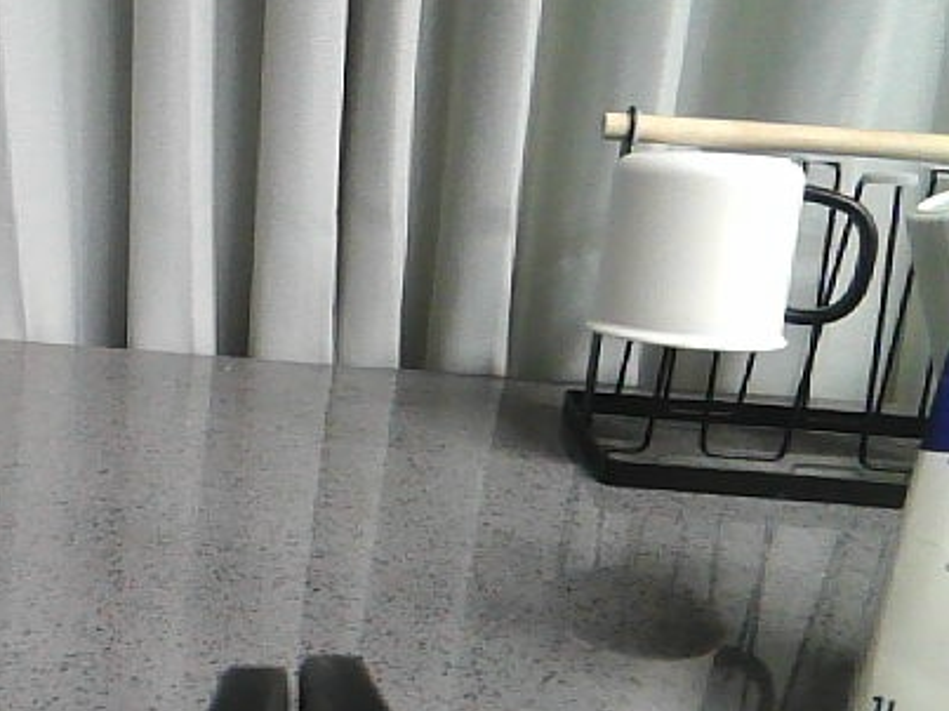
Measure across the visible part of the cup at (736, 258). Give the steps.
Actual size ≈ 8.9 cm
Edges: (722, 350), (754, 155)
Size in the image = √((754 - 722)² + (350 - 155)²) = 198 px
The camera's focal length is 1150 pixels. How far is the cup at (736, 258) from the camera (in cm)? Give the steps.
Depth = focal length × actual size / size in the image = 1150 × 8.9 / 198 = 51.7 cm
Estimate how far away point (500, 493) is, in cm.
56.9
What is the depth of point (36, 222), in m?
0.766
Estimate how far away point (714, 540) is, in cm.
52.7
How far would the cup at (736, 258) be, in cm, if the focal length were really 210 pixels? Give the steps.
Depth = focal length × actual size / size in the image = 210 × 8.9 / 198 = 9.4 cm
